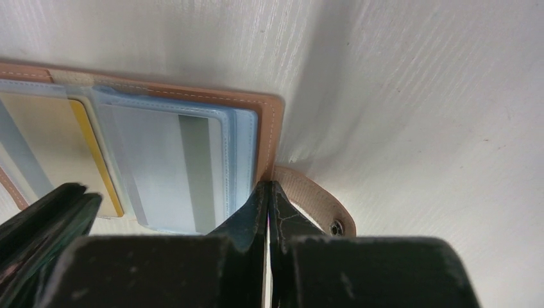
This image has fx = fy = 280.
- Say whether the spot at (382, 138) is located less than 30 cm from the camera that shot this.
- Yep.
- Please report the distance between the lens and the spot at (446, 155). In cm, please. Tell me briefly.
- The spot at (446, 155) has a depth from the camera of 13.7 cm.
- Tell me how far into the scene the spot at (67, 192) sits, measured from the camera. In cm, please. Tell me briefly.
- In camera coordinates, the spot at (67, 192) has a depth of 13.5 cm.
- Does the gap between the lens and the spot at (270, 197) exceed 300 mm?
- Nope.
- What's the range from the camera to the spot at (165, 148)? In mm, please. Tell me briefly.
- From the viewpoint of this photo, the spot at (165, 148) is 136 mm away.
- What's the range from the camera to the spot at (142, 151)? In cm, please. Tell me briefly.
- From the lens, the spot at (142, 151) is about 13.8 cm away.
